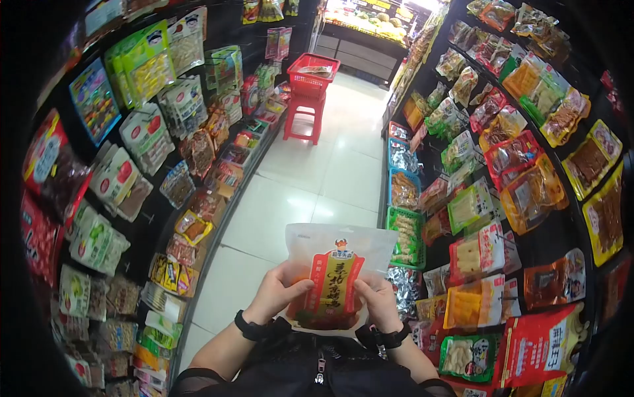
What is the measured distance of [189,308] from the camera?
826 millimetres

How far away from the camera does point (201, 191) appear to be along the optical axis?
1069 mm

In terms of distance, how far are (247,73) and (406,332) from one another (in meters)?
1.781

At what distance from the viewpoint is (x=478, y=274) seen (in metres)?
0.533

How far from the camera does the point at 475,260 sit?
1.830 ft

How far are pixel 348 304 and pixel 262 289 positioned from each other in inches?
5.95

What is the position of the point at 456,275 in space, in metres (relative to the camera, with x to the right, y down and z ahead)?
(0.495, 0.292, 0.632)

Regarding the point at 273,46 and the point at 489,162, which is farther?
the point at 273,46

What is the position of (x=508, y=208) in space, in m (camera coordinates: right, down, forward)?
(0.598, 0.025, 0.470)

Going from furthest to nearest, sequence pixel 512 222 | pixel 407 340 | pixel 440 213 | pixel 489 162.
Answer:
pixel 440 213 > pixel 489 162 > pixel 512 222 > pixel 407 340

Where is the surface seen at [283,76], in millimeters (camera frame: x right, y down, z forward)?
(-437, -1200, 1672)

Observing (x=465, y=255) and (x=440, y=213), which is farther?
(x=440, y=213)

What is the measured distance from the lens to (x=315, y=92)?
128.3cm

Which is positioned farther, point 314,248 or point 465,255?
point 465,255

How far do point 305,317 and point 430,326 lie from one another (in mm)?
686

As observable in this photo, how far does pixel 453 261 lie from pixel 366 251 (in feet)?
1.913

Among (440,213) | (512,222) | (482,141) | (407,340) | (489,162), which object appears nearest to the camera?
(407,340)

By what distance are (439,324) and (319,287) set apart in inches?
27.21

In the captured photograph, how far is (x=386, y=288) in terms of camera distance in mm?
330

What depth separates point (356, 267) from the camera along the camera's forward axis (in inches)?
12.70

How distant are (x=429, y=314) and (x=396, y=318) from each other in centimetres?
62.4

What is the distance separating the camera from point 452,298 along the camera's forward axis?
1.927 ft

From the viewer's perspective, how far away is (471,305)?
1.580ft
